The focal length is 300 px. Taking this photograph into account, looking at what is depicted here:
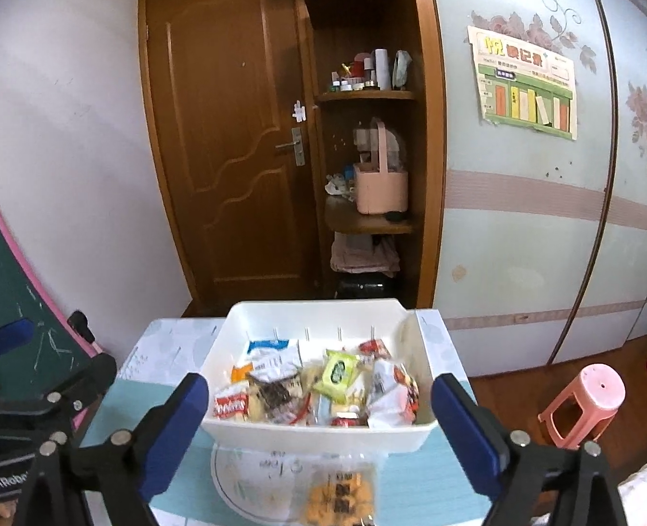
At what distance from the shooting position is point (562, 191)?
73.0 cm

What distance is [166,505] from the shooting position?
24.6 centimetres

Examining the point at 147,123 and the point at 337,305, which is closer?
the point at 337,305

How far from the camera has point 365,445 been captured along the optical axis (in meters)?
0.296

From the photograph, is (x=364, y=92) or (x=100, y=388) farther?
(x=364, y=92)

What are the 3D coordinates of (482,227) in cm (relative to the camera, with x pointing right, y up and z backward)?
(49.7, 12.0, -82.3)

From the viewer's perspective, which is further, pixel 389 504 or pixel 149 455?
pixel 389 504

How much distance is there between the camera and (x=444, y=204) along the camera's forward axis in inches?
31.49

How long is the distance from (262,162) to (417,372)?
1277 mm

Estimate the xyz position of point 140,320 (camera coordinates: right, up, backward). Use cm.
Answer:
(-90.6, -26.3, -123.4)

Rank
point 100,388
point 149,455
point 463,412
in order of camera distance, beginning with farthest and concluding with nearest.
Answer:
1. point 100,388
2. point 463,412
3. point 149,455

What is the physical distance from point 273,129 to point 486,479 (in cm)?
146.5

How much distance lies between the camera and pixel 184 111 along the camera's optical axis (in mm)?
1258

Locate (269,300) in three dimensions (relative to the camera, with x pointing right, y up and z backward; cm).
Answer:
(-33.2, -22.4, -176.5)

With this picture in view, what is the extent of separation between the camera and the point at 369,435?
27.9cm

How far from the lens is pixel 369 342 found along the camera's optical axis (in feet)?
1.555

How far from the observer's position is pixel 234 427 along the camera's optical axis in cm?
29.4

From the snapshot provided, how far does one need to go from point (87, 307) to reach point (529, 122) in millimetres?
1676

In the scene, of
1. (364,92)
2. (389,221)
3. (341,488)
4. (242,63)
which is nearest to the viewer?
(341,488)

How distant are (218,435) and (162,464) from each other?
0.315m

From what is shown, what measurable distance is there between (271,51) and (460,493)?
1.609 m

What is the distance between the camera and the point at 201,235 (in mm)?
1588

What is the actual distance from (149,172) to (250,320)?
1286mm
